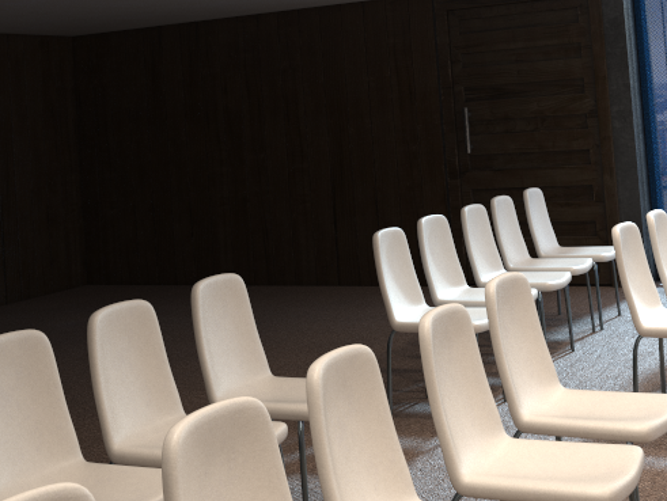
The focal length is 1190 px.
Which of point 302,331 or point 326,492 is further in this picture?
point 302,331

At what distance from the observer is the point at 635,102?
9316 millimetres

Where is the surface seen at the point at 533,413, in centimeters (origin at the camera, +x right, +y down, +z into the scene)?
(65, 52, 403)

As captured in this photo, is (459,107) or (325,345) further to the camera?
(459,107)

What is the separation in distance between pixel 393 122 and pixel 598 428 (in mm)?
6526

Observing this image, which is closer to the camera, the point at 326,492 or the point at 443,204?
the point at 326,492

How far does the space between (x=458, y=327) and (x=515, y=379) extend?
0.53 metres

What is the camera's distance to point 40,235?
11252 mm

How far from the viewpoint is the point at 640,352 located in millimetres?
7093

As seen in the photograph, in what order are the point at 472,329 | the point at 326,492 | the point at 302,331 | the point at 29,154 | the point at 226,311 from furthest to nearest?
the point at 29,154 > the point at 302,331 > the point at 226,311 > the point at 472,329 > the point at 326,492

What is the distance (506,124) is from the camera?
9758 millimetres

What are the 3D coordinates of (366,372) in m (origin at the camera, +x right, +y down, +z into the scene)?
(0.08, 0.31, 3.14)

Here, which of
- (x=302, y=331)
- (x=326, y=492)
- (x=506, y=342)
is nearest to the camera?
(x=326, y=492)

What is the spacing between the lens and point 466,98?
32.4ft

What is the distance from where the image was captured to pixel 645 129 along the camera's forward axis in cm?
940

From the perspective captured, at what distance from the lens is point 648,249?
373 inches

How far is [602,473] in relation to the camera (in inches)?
134

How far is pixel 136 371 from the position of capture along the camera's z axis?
13.7 feet

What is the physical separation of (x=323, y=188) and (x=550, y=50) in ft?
7.72

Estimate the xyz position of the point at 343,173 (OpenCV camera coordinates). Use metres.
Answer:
(0.08, -0.68, 10.43)

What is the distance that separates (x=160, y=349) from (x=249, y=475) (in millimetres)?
1679

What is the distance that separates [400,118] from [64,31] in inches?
133

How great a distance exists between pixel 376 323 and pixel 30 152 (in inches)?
168
